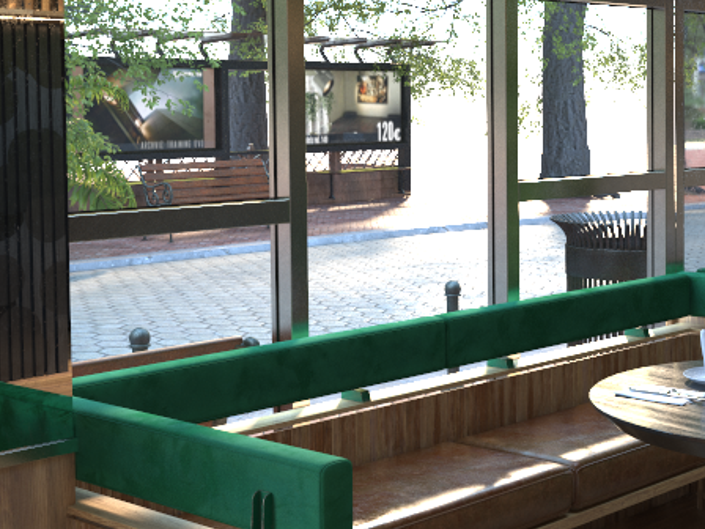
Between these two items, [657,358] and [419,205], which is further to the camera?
[657,358]

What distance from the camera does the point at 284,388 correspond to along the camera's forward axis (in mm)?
3835

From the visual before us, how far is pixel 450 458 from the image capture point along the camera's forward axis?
13.3 ft

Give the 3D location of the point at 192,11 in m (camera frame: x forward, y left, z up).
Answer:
(3.78, 0.43, 0.68)

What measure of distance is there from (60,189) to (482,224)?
6.42ft

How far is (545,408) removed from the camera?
184 inches

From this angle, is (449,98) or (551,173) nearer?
(449,98)

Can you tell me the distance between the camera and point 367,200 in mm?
4292

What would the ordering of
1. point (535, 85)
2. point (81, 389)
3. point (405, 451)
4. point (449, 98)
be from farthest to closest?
1. point (535, 85)
2. point (449, 98)
3. point (405, 451)
4. point (81, 389)

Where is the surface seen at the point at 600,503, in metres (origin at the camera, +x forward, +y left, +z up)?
(4.11, -0.73, -0.70)

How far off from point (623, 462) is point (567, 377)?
635 mm

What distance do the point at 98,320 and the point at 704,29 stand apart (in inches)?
108

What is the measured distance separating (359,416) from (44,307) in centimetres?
128

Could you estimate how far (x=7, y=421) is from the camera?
2.99 m

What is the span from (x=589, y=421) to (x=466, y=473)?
74 centimetres

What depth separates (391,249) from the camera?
438cm

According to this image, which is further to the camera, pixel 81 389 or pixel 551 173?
pixel 551 173

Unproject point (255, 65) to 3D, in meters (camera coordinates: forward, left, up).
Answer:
(3.95, 0.27, 0.56)

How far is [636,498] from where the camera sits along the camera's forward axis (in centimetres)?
422

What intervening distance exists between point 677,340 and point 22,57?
3.05 meters

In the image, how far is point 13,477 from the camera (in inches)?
118

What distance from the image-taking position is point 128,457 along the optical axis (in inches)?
117

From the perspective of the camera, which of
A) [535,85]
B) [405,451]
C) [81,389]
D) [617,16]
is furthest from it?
[617,16]
